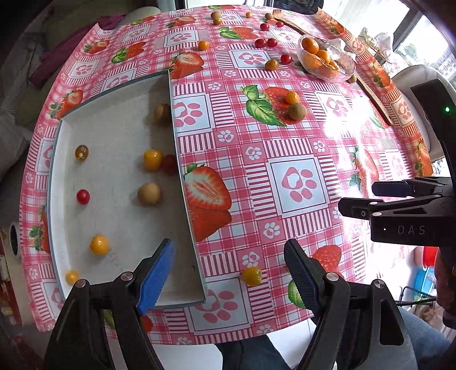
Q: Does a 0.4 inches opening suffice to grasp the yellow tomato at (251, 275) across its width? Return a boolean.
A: false
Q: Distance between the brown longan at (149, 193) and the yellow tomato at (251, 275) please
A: 5.3 inches
